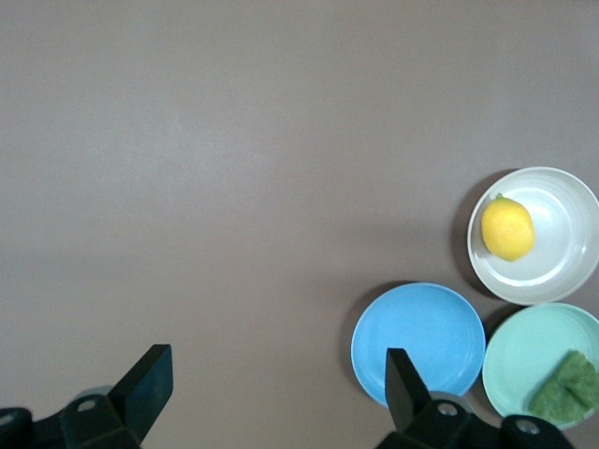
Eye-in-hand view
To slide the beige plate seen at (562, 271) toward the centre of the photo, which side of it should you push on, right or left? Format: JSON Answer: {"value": "right"}
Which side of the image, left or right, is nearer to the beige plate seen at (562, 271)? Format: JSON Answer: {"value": "right"}
